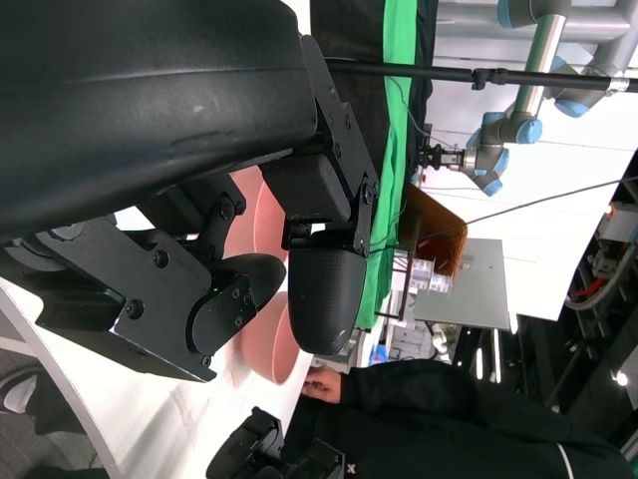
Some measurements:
[request] How far is the spot at pixel x=291, y=185 from the spot at pixel x=382, y=290 (cm)?
[reply] Straight line: 118.2 cm.
[request] What distance separates the spot at pixel x=70, y=463 from the camera (cm)?
[reply] It's 110.8 cm away.
[request] The spot at pixel x=382, y=290 closer than 62 cm to the lens?
[reply] no
